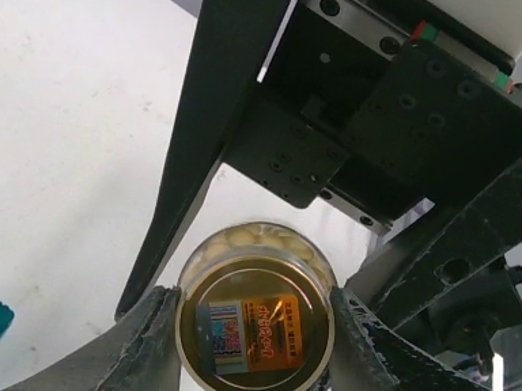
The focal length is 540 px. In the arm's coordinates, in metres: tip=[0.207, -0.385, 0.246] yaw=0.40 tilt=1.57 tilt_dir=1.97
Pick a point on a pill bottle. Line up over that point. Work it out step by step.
Pill bottle: pixel (254, 327)
Spot straight below the gripper: (257, 299)
Offset right in the picture ≈ -0.007 m
Offset up in the picture ≈ -0.016 m
Picture right, in the arm's axes = (cos(yaw), sin(yaw)) = (cos(0.40), sin(0.40)) = (0.921, 0.389)
Picture up, in the arm's axes = (-sin(yaw), cos(yaw)) = (-0.389, 0.921)
Move = offset right × picture right + offset up × picture up = -0.007 × (0.921, 0.389) + (-0.016) × (-0.389, 0.921) = (0.000, -0.017) m
Goal = tip + move = (0.207, -0.385) + (0.000, -0.017) = (0.207, -0.402) m
Length of the move = √(0.000² + (-0.017)²) = 0.017 m
Already lined up (within 0.02 m)? 0.017 < 0.02, so yes
